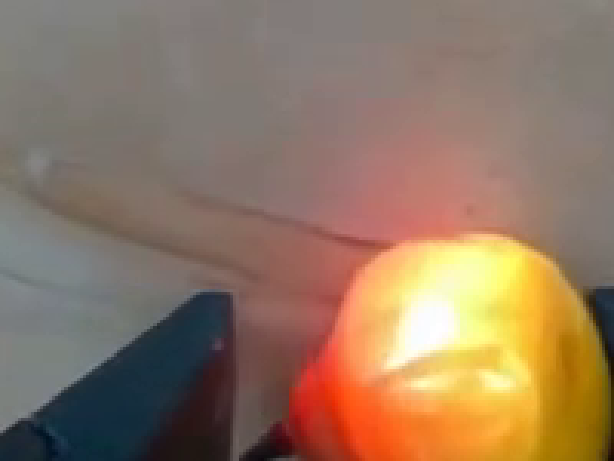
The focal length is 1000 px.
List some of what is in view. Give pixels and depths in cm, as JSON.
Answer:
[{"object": "small red-yellow fruit", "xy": [452, 394], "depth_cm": 8.0}]

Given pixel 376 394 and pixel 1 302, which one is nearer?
pixel 376 394

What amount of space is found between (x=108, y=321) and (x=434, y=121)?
40 mm

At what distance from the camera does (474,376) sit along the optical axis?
80 millimetres

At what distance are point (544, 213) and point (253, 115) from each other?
1.22 inches

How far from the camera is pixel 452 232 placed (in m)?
0.101

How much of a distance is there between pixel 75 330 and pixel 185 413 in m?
0.030

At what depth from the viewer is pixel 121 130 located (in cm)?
9.7

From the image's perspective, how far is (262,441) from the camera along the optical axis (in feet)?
0.367

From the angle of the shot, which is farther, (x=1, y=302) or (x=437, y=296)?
(x=1, y=302)

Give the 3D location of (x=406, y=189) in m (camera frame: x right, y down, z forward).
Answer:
(0.010, -0.004, 0.099)

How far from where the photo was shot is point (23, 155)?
9.9 cm

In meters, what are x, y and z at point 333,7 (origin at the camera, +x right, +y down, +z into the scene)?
(0.002, -0.021, 0.092)

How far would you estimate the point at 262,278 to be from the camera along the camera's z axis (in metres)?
0.104

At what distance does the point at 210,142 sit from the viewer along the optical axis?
98 millimetres

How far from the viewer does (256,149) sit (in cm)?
9.8
